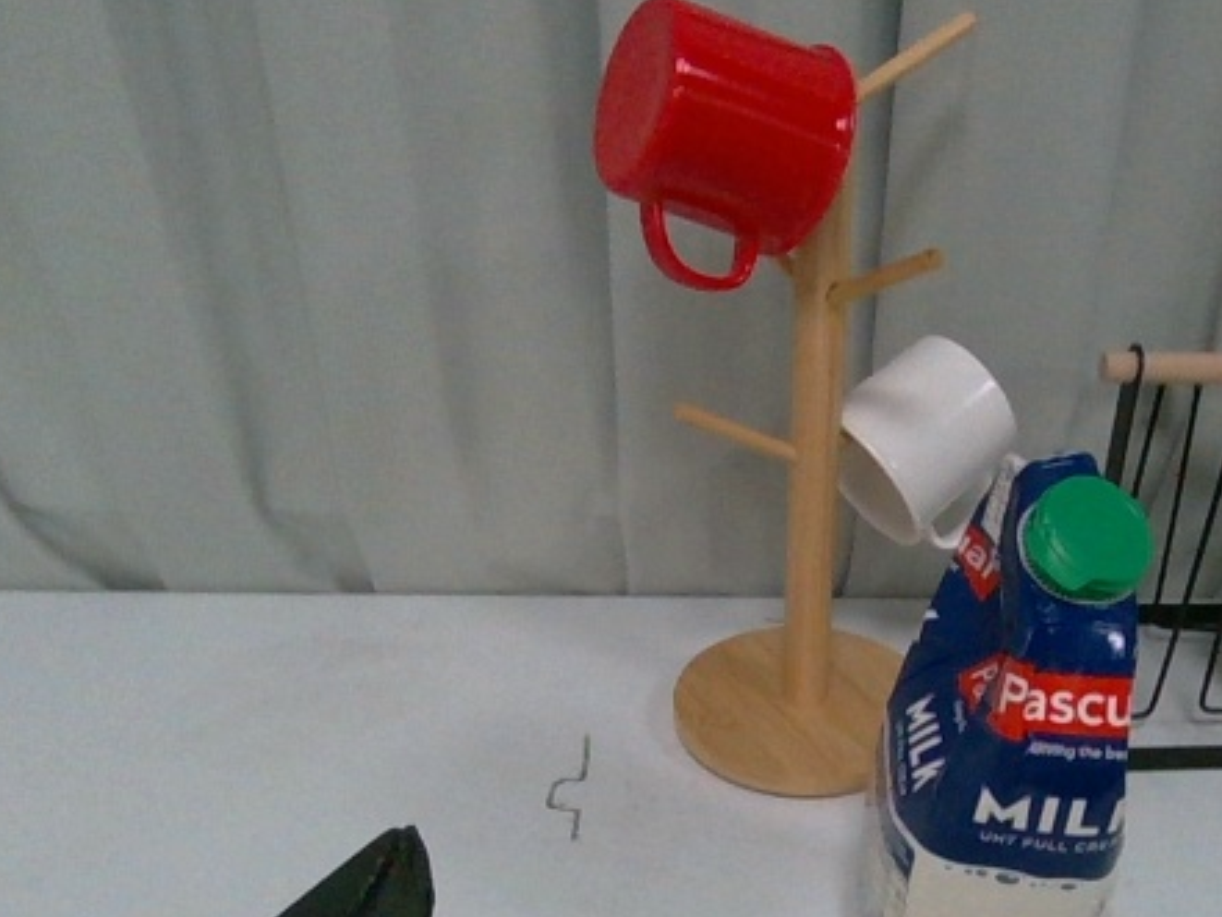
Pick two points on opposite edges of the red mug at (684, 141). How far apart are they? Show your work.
Actual size ≈ 8.8 cm
Endpoints: (597, 113), (834, 191)
Size in pixels = √((834 - 597)² + (191 - 113)²) = 250 px
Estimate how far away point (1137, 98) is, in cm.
47.4
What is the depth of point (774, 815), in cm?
48.4
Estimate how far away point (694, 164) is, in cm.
36.0
